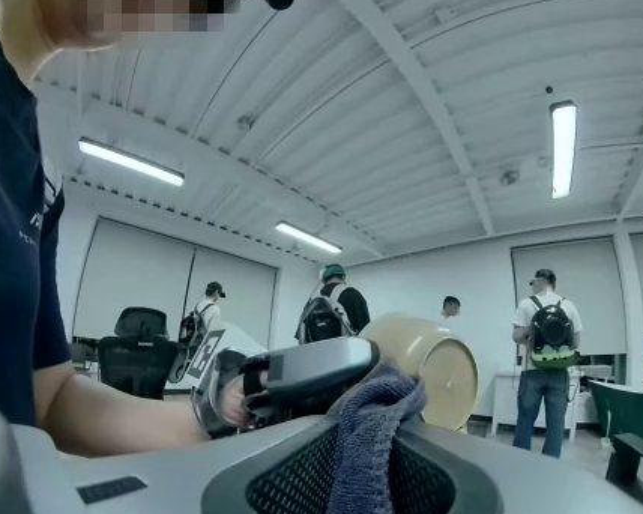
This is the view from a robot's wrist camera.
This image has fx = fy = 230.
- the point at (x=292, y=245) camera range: 4.799 metres
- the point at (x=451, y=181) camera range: 2.350 metres
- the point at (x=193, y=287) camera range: 3.885 metres
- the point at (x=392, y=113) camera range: 1.763 metres
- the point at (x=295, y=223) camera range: 3.835 metres
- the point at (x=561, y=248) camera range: 2.197 metres
